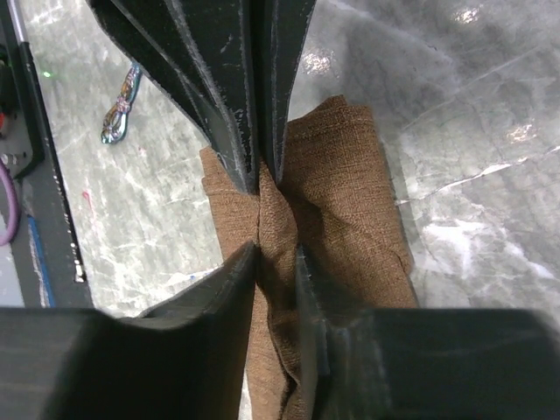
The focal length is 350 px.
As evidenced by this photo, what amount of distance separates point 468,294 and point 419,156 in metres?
0.061

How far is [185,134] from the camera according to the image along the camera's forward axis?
8.71 inches

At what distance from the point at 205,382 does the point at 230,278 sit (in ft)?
0.112

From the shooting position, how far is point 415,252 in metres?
0.151

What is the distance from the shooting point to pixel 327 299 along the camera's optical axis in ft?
0.278

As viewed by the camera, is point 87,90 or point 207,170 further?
point 87,90

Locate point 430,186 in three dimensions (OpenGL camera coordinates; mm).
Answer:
(61, 9, -146)

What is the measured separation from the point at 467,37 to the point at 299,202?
9.5 cm

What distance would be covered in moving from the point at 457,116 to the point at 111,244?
0.845 ft

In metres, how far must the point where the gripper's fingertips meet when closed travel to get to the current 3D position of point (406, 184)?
0.065

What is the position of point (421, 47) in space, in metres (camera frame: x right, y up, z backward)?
(0.057, 0.068, -0.144)

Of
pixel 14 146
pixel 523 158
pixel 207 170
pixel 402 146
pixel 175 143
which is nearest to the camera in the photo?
pixel 523 158

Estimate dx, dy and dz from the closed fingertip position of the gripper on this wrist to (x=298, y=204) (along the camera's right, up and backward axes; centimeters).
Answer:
(1.1, 2.0, -0.6)

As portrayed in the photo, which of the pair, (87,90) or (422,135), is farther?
(87,90)

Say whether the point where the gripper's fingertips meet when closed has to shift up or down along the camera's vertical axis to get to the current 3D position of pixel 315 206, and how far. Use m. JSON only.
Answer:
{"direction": "up", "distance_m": 0.019}

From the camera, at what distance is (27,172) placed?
334 mm

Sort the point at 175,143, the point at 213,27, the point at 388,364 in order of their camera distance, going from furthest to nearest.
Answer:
the point at 175,143, the point at 213,27, the point at 388,364

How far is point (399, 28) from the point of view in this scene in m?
0.148

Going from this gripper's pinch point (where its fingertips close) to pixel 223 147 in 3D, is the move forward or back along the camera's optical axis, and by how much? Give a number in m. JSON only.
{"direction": "back", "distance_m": 0.029}

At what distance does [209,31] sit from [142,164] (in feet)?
0.630

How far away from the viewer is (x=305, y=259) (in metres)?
0.120

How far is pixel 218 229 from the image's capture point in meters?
0.175

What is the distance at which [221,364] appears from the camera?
0.086 metres

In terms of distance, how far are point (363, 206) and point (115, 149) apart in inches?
8.15

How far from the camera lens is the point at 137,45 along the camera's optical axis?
113mm

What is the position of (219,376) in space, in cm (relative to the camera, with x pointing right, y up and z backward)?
(-1.7, -4.1, -8.4)
